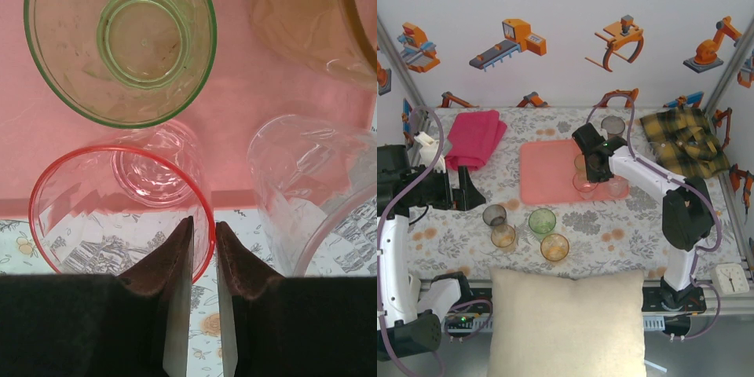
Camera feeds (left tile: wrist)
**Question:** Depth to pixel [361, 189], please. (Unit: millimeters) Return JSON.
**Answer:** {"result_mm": 85}

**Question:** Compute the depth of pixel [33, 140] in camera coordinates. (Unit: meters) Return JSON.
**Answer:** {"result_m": 0.217}

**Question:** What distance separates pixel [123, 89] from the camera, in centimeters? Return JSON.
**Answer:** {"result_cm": 20.1}

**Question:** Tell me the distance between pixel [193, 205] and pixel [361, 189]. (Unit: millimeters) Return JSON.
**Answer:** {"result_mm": 152}

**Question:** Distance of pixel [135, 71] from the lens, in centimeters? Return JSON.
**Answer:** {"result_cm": 19.8}

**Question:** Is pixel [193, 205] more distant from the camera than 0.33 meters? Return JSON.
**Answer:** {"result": false}

